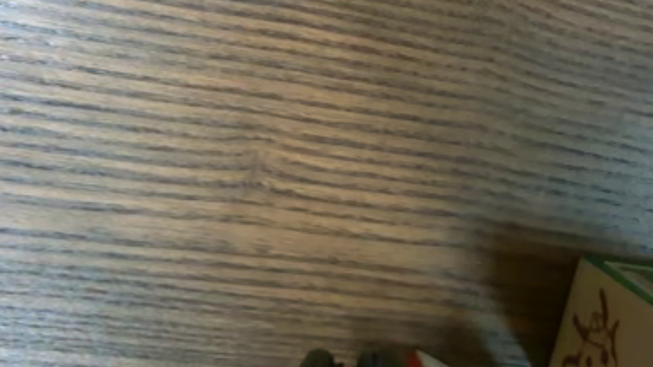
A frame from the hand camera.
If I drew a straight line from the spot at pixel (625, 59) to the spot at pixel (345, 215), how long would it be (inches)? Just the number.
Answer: 2.4
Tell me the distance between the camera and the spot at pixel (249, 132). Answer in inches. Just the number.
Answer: 4.1
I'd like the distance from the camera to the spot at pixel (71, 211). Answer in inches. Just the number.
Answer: 4.1
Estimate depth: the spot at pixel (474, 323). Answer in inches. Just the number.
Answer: 4.6
